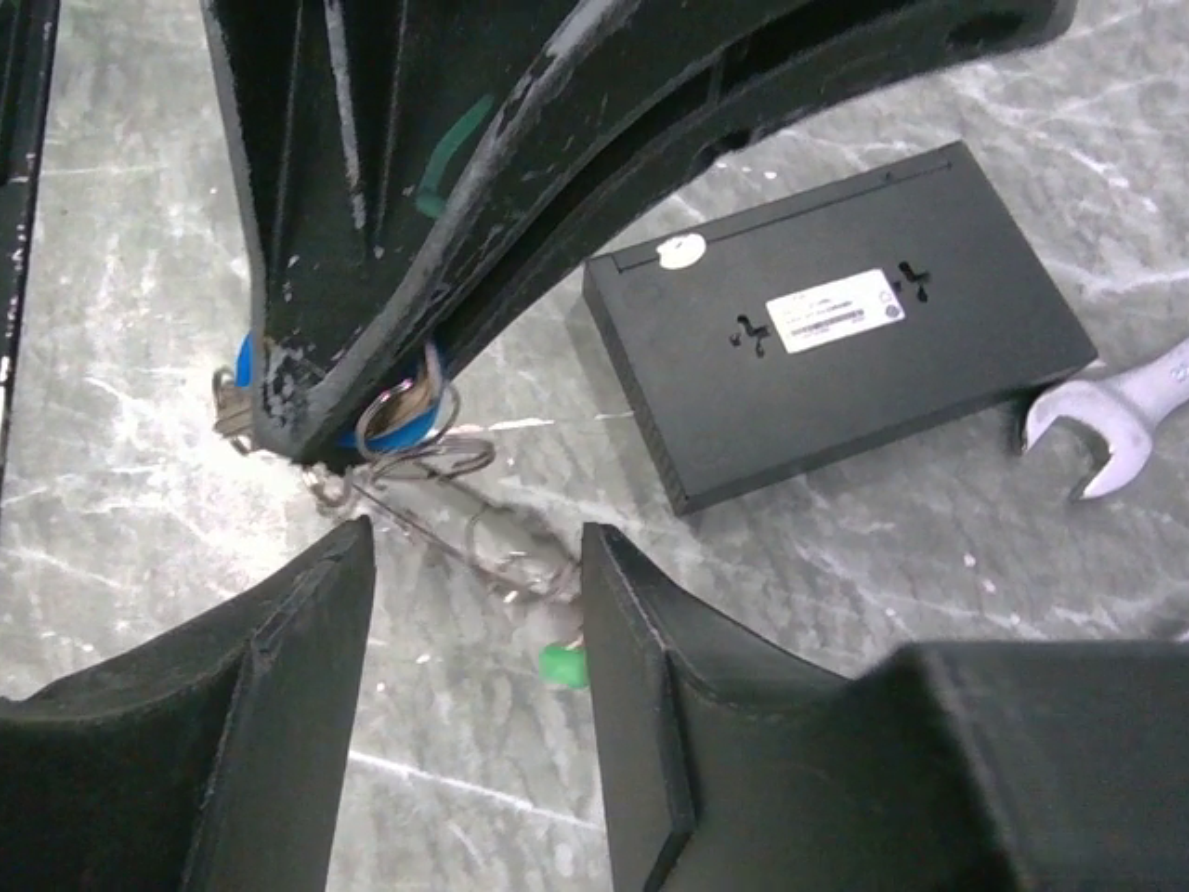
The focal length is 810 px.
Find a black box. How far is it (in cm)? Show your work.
Position in the image: (842, 316)
Edge pixels: (627, 390), (1031, 251)
Size in the image = sqrt((1031 - 627)**2 + (390 - 251)**2) = 427 px
Physical size ~ 15.9 cm
Depth = focal length * physical size / size in the image = 810 * 15.9 / 427 = 30.2 cm
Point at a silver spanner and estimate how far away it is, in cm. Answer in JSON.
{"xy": [1156, 393], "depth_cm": 29.7}
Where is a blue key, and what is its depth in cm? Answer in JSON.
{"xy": [398, 432], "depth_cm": 12.4}
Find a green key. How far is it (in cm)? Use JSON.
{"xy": [560, 664], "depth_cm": 28.0}
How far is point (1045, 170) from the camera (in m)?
0.34
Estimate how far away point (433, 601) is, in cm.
29.2
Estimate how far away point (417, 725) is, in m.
0.28
